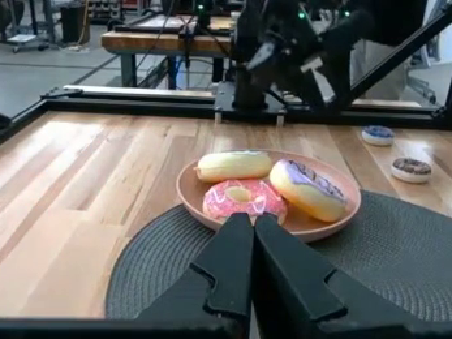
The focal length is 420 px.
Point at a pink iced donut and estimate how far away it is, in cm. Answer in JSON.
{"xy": [248, 196], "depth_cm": 40.7}
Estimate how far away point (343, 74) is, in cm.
54.1
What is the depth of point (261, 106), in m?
0.749
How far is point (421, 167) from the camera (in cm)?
55.3
